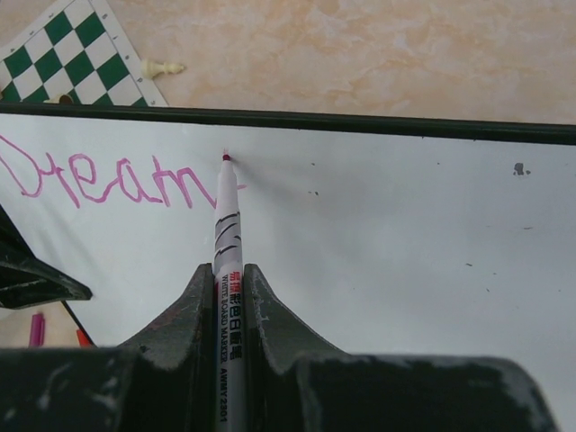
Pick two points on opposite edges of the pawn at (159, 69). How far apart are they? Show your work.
True size ≈ 5.1 cm
Endpoints: (141, 69), (184, 69)
Size in pixels = 184 - 141 = 43 px
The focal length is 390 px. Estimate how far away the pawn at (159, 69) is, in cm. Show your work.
Distance from the camera = focal length × true size / size in pixels = 390 × 5.1 / 43 = 46.3 cm
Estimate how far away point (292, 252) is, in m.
0.197
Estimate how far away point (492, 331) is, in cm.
18.6
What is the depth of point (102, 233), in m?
0.246
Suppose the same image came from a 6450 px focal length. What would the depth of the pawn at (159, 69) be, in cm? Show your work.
Distance from the camera = focal length × true size / size in pixels = 6450 × 5.1 / 43 = 765.0 cm
